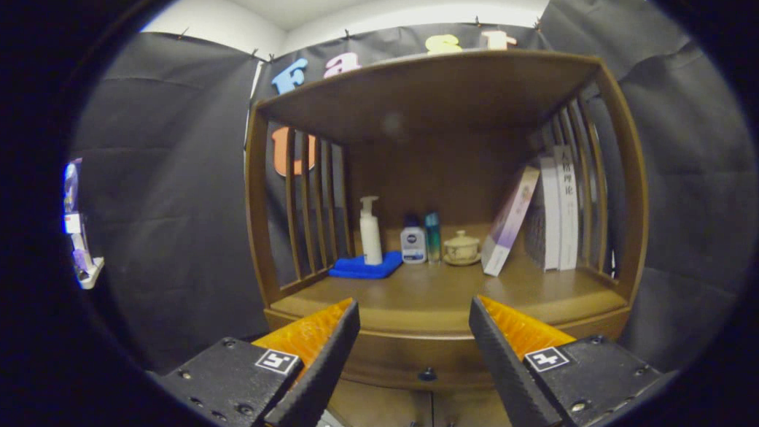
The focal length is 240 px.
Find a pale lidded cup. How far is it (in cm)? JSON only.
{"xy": [461, 247], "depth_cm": 50.1}
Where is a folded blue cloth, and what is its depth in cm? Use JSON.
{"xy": [365, 267], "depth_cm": 48.0}
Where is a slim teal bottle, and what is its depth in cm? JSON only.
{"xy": [433, 236], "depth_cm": 56.4}
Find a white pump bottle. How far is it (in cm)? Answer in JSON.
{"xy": [370, 231], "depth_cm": 54.2}
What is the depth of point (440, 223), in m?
0.591
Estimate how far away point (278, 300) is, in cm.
32.2
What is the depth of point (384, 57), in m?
1.016
